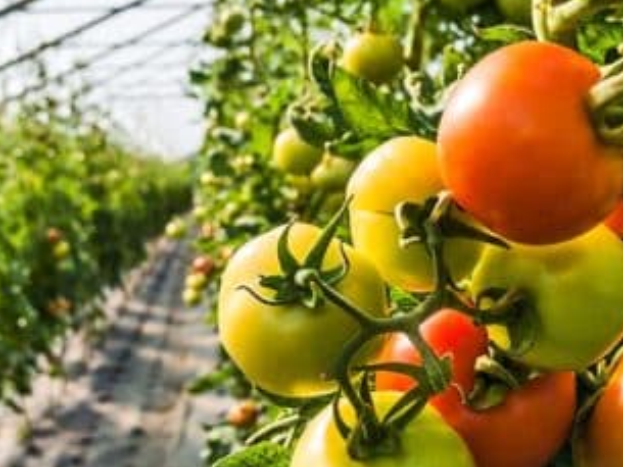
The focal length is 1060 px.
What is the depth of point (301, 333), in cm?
38.7
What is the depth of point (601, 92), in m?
0.35
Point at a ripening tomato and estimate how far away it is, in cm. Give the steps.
Location: (530, 145)
Edge pixels: (495, 52), (564, 239)
Size in pixels = sqrt((564 - 495)^2 + (239 - 52)^2) = 199 px
Physical size ≈ 6.7 cm
Depth = focal length * physical size / size in pixels = 1060 * 6.7 / 199 = 35.7 cm
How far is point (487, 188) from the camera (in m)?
0.35
